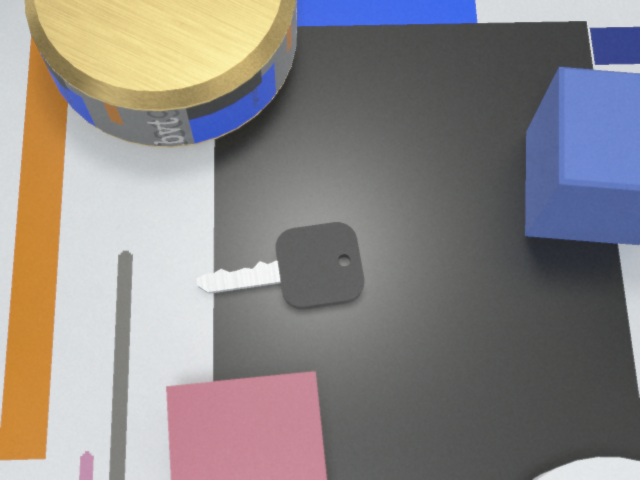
Determine whether the block at (585, 158) is located at a distance greater than 15 centimetres from the camera. (Y/N)

Y

What's the distance to pixel (266, 351) from the camera position (cm)? Just the number.

29.3

What distance separates the key at (303, 268) from the camera (cm)? Just the number.

29.9

